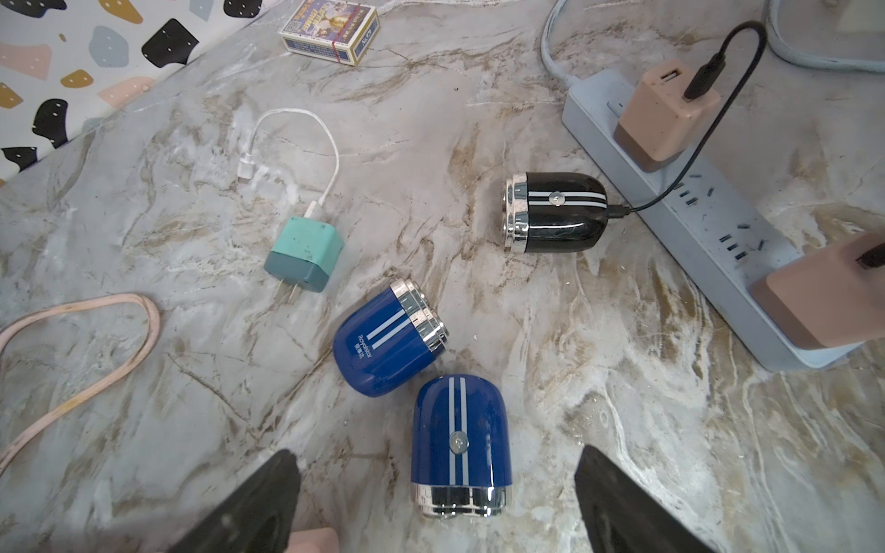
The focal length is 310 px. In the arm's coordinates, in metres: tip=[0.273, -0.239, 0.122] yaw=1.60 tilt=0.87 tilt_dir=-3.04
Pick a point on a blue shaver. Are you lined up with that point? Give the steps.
Blue shaver: at (460, 420)
Going straight down, the gripper lands at: (450, 447)
Error right in the picture: about 0.005 m
Error up in the picture: about 0.012 m
Picture right, in the arm's axes = (cos(yaw), sin(yaw)) = (cos(1.60), sin(1.60)) = (-0.029, 1.000)
Picture up, in the arm's axes = (-sin(yaw), cos(yaw)) = (-1.000, -0.029)
Move = error right * picture right + error up * picture up = 0.005 * (-0.029, 1.000) + 0.012 * (-1.000, -0.029) = (-0.012, 0.005) m
New position = tip + move = (0.273, -0.239) + (-0.012, 0.005) = (0.261, -0.234) m
Length of the move = sqrt((-0.012)^2 + 0.005^2) = 0.013 m
Lined up (within 0.02 m)? 0.013 < 0.02, so yes
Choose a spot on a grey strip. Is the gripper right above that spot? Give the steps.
Grey strip: at (709, 229)
Going straight down, the gripper lands at: (450, 447)
Error right in the picture: about 0.166 m
Error up in the picture: about 0.116 m
Picture right, in the arm's axes = (cos(yaw), sin(yaw)) = (cos(1.60), sin(1.60)) = (-0.029, 1.000)
Picture up, in the arm's axes = (-sin(yaw), cos(yaw)) = (-1.000, -0.029)
Move = error right * picture right + error up * picture up = 0.166 * (-0.029, 1.000) + 0.116 * (-1.000, -0.029) = (-0.121, 0.163) m
New position = tip + move = (0.273, -0.239) + (-0.121, 0.163) = (0.152, -0.076) m
Length of the move = sqrt((-0.121)^2 + 0.163^2) = 0.203 m
Lined up (within 0.02 m)? 0.203 >= 0.02, so no
